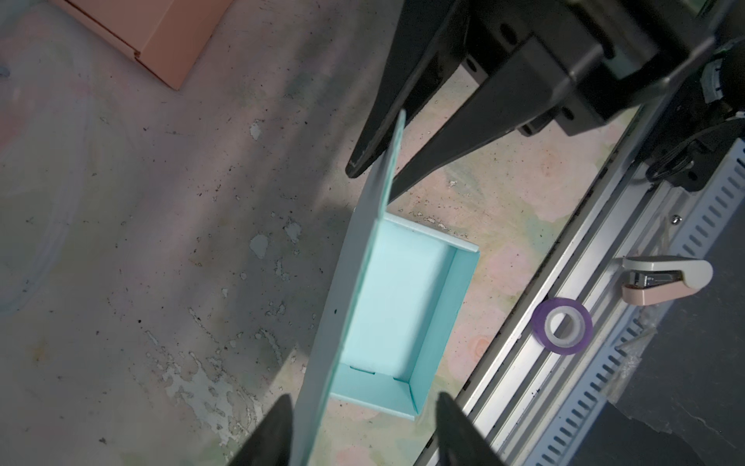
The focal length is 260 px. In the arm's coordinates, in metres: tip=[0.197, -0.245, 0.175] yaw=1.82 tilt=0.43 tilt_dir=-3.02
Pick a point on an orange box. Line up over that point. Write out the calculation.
Orange box: at (159, 31)
Spot straight below the gripper: (349, 301)
Gap right in the picture ≈ -0.146 m
Gap up in the picture ≈ 0.208 m
Picture right, in the arm's axes = (cos(yaw), sin(yaw)) = (cos(1.82), sin(1.82)) = (-0.247, 0.969)
Picture up, in the arm's axes = (-sin(yaw), cos(yaw)) = (-0.969, -0.247)
Move = gap right × picture right + gap up × picture up = -0.146 × (-0.247, 0.969) + 0.208 × (-0.969, -0.247) = (-0.165, -0.193) m
New position = tip + move = (0.197, -0.245) + (-0.165, -0.193) = (0.032, -0.438) m
Distance to move = √((-0.165)² + (-0.193)²) = 0.254 m
Lined up before moving (within 0.02 m)? 0.254 ≥ 0.02, so no
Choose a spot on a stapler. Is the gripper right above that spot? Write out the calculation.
Stapler: at (663, 277)
Spot straight below the gripper: (349, 301)
Gap right in the picture ≈ 0.303 m
Gap up in the picture ≈ 0.023 m
Picture right, in the arm's axes = (cos(yaw), sin(yaw)) = (cos(1.82), sin(1.82)) = (-0.247, 0.969)
Picture up, in the arm's axes = (-sin(yaw), cos(yaw)) = (-0.969, -0.247)
Move = gap right × picture right + gap up × picture up = 0.303 × (-0.247, 0.969) + 0.023 × (-0.969, -0.247) = (-0.097, 0.288) m
New position = tip + move = (0.197, -0.245) + (-0.097, 0.288) = (0.100, 0.043) m
Distance to move = √((-0.097)² + 0.288²) = 0.304 m
Lined up (within 0.02 m)? 0.304 ≥ 0.02, so no
